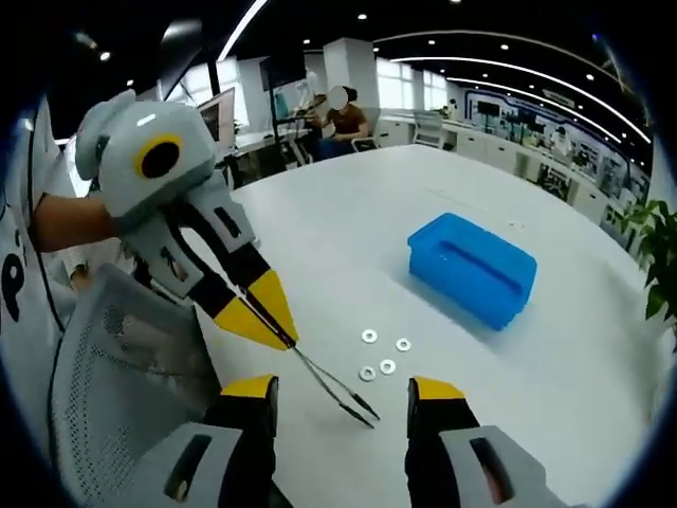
<question>Estimate the camera's range to the spot at 300,257.</question>
<answer>345 mm</answer>
<question>Estimate the camera's range to the spot at 175,173.</question>
<answer>83 mm</answer>
<question>Estimate the camera's range to the spot at 257,161.</question>
<answer>2470 mm</answer>
<question>Estimate the camera's range to the spot at 177,123.</question>
<answer>69 mm</answer>
